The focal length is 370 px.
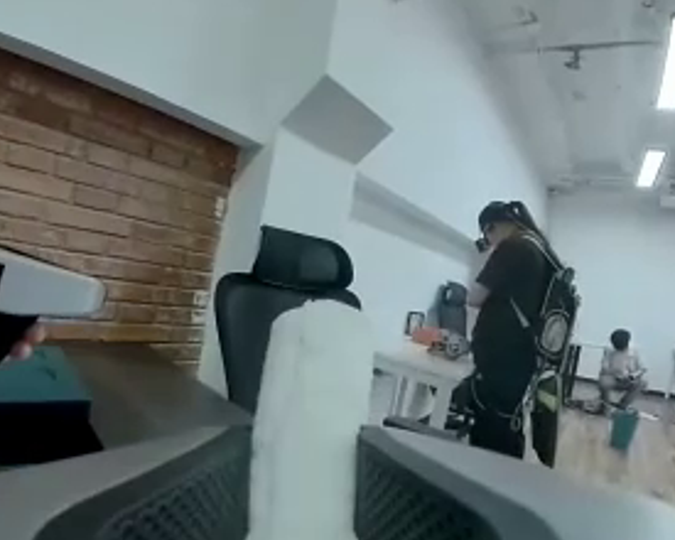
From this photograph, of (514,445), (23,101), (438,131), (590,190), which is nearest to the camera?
(23,101)

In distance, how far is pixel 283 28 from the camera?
1076mm

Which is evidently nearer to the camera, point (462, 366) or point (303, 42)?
point (303, 42)

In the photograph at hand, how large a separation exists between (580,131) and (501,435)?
11.859 ft

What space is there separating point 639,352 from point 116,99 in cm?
529.3

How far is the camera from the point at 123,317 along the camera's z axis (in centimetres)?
93.3

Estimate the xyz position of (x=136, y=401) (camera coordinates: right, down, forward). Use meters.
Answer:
(-0.370, 0.249, 0.612)

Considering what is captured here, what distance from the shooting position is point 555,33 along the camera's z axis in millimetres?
2273

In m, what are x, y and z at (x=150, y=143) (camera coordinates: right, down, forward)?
(-0.522, -0.356, 0.929)

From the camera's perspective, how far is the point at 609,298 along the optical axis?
158.32 inches

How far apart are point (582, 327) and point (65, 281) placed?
16.866 ft

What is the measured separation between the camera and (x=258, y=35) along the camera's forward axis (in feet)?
3.29

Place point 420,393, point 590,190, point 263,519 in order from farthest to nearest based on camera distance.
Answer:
point 590,190 → point 420,393 → point 263,519

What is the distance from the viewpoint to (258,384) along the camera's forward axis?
3.048 feet

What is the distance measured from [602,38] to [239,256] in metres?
3.03

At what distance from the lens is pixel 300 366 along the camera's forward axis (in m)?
0.11

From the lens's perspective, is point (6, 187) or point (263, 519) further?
point (6, 187)

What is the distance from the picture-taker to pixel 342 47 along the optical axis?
39.47 inches

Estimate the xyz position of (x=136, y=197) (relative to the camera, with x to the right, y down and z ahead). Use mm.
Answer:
(-554, -198, 921)

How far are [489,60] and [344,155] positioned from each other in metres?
2.35

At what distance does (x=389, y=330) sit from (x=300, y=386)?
2052 millimetres

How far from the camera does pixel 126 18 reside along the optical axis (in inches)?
27.05

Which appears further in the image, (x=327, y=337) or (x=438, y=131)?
(x=438, y=131)
